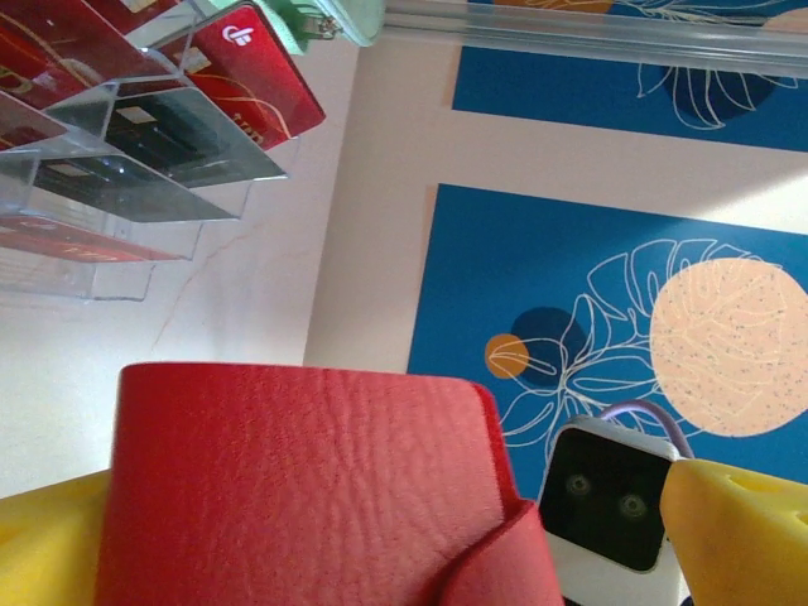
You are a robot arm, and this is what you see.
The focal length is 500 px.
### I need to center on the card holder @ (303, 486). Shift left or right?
Left

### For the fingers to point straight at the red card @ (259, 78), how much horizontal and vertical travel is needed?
Left by 2.3 inches, up by 2.6 inches

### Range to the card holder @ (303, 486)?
2.5 inches

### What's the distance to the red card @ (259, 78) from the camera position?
7.4 inches

